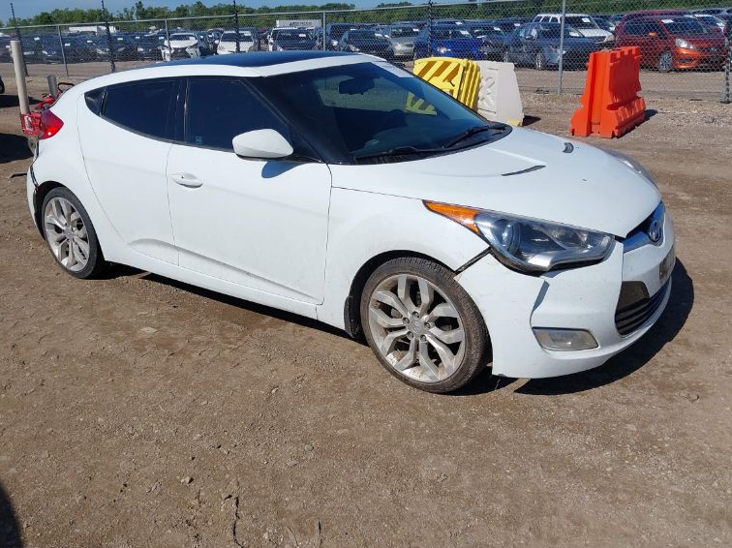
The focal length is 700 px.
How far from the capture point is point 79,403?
369cm

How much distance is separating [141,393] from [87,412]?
29 cm

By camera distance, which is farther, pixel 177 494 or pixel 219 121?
pixel 219 121

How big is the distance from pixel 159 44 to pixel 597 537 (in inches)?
933

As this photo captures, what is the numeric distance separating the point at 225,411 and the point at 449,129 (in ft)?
7.07

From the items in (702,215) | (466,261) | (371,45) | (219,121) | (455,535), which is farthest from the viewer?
(371,45)

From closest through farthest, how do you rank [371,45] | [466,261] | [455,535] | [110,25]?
[455,535] < [466,261] < [371,45] < [110,25]

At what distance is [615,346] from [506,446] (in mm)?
742

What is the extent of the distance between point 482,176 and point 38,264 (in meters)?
3.97

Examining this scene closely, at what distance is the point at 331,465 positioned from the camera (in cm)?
315

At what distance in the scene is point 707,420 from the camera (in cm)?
334

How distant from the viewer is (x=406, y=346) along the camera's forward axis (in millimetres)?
3709

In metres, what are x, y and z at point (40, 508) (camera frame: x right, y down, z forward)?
(-1.36, 0.98, 2.92)

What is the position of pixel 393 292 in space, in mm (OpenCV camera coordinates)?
(141, 96, 3595)

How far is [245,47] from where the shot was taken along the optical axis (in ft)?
72.3

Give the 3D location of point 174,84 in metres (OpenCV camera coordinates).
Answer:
(-1.24, -1.22, 4.50)

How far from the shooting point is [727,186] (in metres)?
7.31

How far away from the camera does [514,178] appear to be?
3.60 m

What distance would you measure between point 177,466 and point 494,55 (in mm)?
19563

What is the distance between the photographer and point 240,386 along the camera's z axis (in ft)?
12.5

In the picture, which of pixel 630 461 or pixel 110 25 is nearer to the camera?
pixel 630 461

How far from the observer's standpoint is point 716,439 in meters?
3.20

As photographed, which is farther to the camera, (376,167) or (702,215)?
(702,215)
